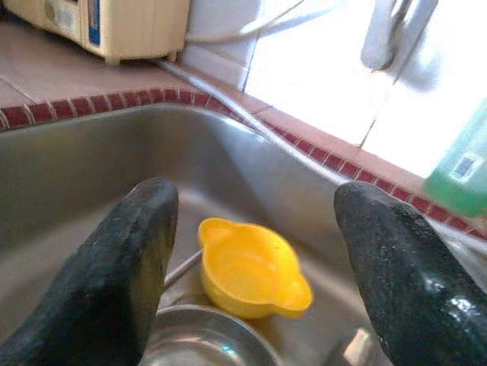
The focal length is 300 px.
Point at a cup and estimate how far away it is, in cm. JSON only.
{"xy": [255, 267], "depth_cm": 35.8}
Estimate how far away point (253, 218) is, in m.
0.41
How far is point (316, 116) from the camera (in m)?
0.42
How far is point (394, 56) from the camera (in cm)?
34.9
